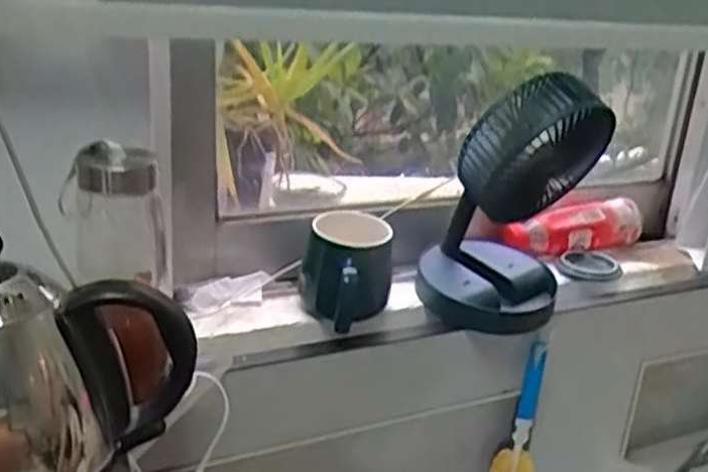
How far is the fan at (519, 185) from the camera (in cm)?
82.6
